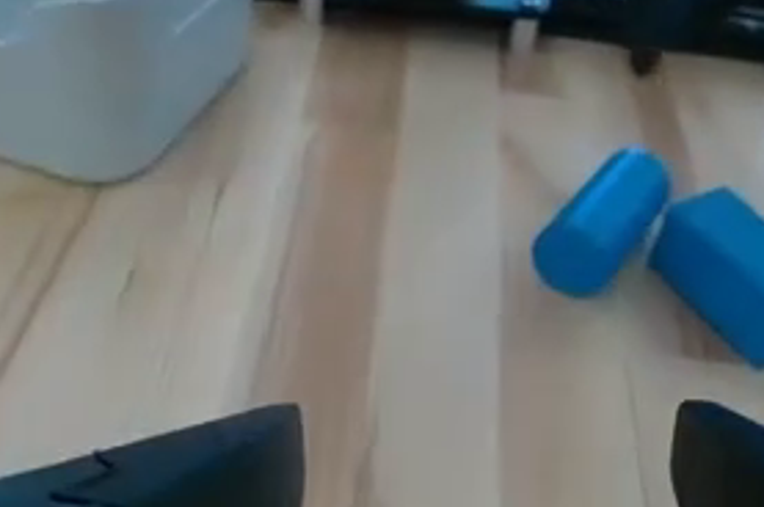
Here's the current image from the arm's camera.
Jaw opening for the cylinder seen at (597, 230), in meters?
0.028 meters
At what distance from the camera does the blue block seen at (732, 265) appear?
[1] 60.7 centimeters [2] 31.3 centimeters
2
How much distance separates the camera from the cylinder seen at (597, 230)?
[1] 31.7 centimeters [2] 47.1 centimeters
1
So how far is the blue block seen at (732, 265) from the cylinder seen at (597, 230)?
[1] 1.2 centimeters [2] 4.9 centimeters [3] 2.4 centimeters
2
